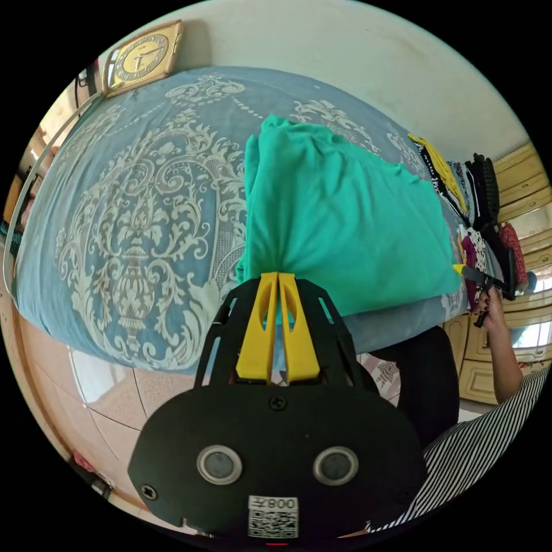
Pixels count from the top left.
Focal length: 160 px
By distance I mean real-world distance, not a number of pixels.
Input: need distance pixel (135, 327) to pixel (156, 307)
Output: 3.9 centimetres.
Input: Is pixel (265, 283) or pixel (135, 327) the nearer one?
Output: Pixel (265, 283).
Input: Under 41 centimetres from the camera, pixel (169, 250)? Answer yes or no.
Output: Yes.
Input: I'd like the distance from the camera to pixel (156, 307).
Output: 15.6 centimetres.
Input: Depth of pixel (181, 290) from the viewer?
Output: 16.8 centimetres.
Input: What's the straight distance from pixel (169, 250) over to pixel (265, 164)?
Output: 16.6 centimetres.
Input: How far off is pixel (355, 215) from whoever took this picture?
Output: 22.1 centimetres.
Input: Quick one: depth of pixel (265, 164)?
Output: 17.9 centimetres.
